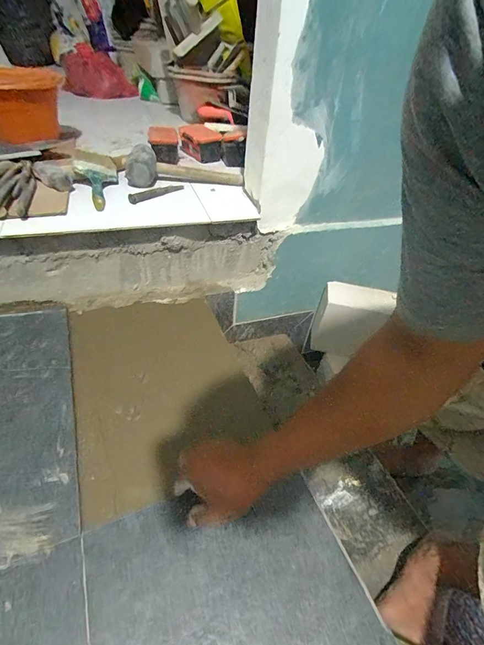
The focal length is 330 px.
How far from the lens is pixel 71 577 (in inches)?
16.35

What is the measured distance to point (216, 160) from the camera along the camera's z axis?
1057mm

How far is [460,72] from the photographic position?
16.7 centimetres

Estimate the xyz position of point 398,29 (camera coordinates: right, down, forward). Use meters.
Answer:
(0.308, -0.575, 0.649)

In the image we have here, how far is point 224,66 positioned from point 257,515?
1.648 m

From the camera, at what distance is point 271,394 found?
941 mm

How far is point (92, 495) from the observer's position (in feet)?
1.603

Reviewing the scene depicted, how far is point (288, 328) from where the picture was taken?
1089mm

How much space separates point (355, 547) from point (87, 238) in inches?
32.65

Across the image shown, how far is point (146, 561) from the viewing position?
43.4cm

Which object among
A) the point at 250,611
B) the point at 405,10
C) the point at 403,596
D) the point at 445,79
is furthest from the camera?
the point at 405,10

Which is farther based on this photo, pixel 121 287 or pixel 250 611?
pixel 121 287

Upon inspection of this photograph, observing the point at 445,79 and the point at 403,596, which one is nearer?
the point at 445,79

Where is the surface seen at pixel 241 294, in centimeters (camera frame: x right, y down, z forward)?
(-0.1, -7.9, 92.2)

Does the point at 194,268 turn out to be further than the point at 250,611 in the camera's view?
Yes

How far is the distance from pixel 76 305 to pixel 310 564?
0.722 metres

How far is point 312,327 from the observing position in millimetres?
1084

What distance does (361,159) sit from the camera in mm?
808

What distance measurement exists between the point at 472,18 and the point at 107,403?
0.661 meters

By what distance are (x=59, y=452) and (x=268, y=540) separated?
34.9 centimetres

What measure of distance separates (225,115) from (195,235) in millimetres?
922

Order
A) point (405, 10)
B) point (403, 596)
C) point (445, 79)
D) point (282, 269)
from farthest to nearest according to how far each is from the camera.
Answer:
point (282, 269), point (405, 10), point (403, 596), point (445, 79)

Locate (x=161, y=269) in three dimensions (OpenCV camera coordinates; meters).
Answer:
(-0.204, -0.134, 0.835)
